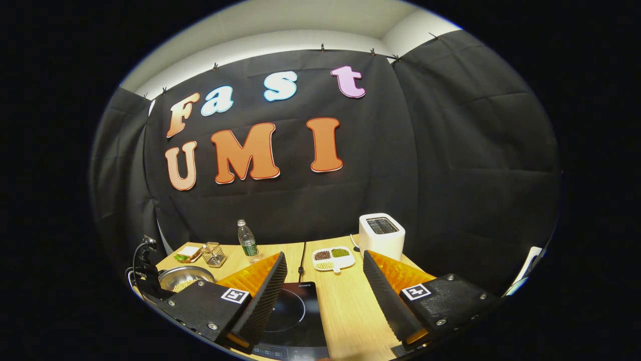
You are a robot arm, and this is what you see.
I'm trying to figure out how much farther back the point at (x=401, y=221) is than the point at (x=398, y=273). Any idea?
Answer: 750 millimetres
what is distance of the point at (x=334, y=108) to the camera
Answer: 742 millimetres
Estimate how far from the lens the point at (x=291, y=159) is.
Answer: 743 millimetres
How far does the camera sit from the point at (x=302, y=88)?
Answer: 712 millimetres
